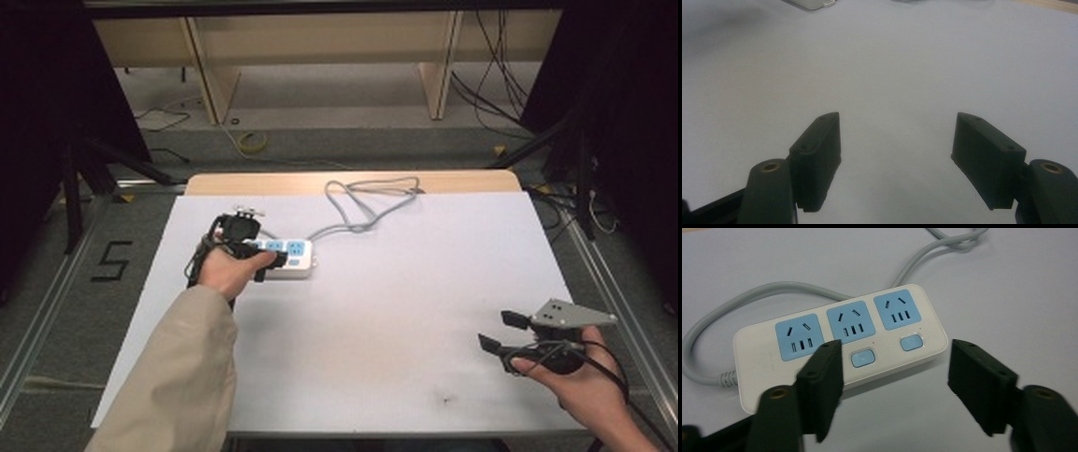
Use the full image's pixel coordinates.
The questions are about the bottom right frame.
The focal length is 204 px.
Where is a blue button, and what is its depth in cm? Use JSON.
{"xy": [862, 357], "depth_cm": 16.0}
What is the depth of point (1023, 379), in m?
0.198
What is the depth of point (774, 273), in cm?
21.6
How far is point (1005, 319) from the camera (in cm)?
22.2
